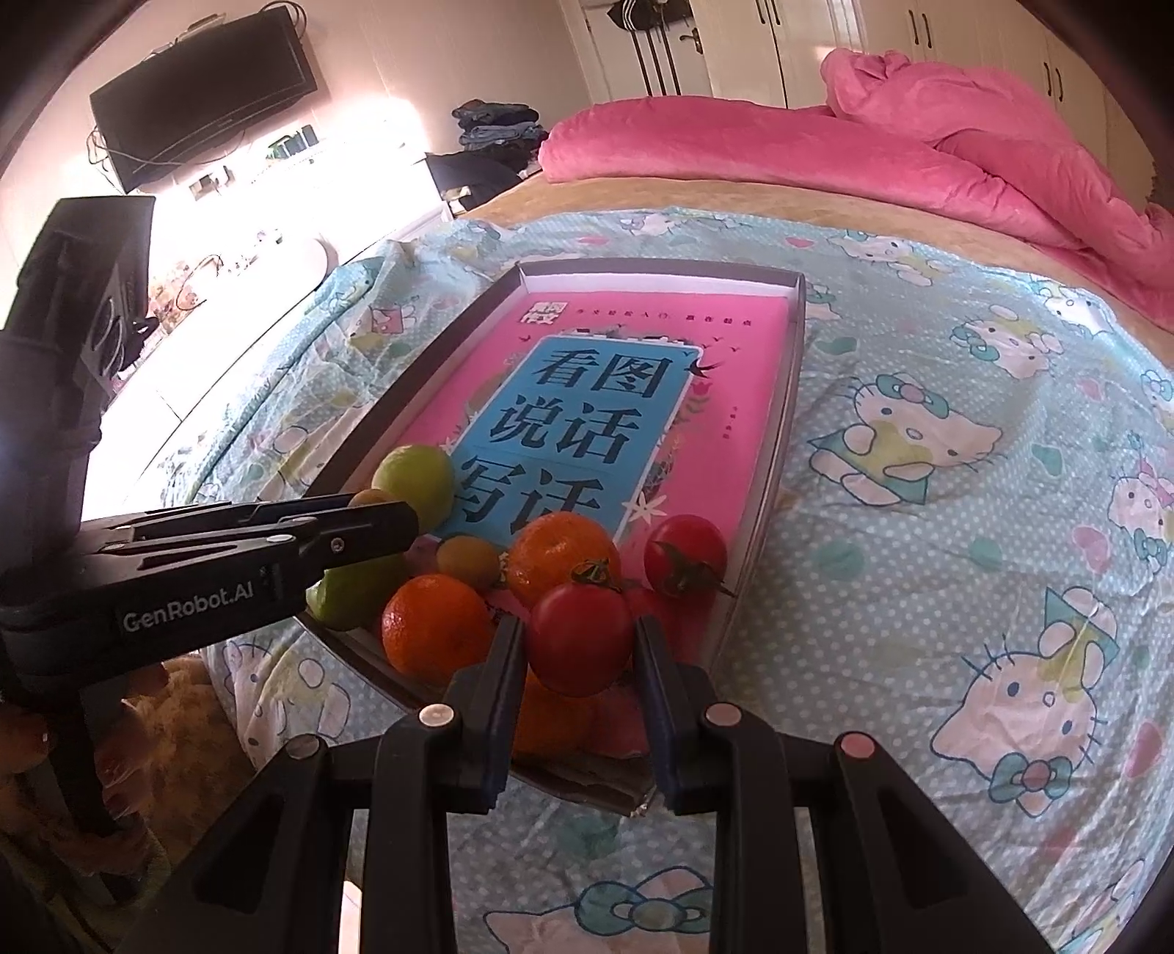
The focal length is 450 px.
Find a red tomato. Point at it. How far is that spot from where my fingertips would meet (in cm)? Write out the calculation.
Where the fingertips would meet: pixel (586, 637), depth ≈ 12.9 cm
Red tomato: pixel (580, 634), depth ≈ 10.7 cm
Ahead = object depth - fingertip depth = 10.7 - 12.9 = -2.2 cm
Right of the fingertips ≈ -0.2 cm
Down from the fingertips ≈ -0.7 cm
Total distance = sqrt(ahead^2 + right^2 + down^2) = sqrt((-2.2)^2 + (-0.2)^2 + (-0.7)^2) = 2.3 cm
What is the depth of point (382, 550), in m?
0.143
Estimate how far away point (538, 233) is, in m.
0.447
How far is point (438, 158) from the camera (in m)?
1.196
